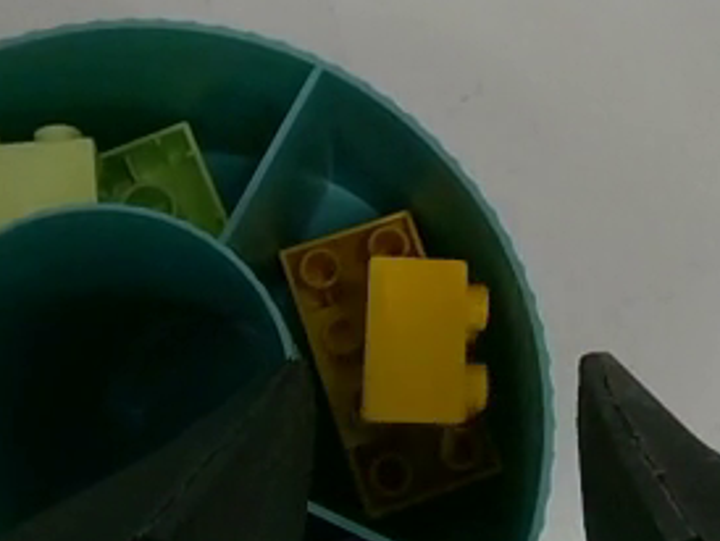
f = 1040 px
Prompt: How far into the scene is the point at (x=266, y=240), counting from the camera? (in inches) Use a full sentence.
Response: From the viewpoint of this photo, the point at (x=266, y=240) is 8.7 in away.

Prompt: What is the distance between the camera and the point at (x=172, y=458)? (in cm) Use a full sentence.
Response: Relative to the camera, the point at (x=172, y=458) sits at a depth of 10.9 cm.

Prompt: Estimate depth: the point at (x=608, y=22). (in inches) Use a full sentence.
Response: From where the picture was taken, the point at (x=608, y=22) is about 11.9 in away.

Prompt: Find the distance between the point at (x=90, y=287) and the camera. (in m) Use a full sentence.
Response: The point at (x=90, y=287) lies at roughly 0.204 m from the camera.

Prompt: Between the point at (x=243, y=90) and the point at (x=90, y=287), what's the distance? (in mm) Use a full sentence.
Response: The straight-line distance between the point at (x=243, y=90) and the point at (x=90, y=287) is 51 mm.

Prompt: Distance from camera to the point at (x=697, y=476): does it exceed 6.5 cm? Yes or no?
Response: Yes.

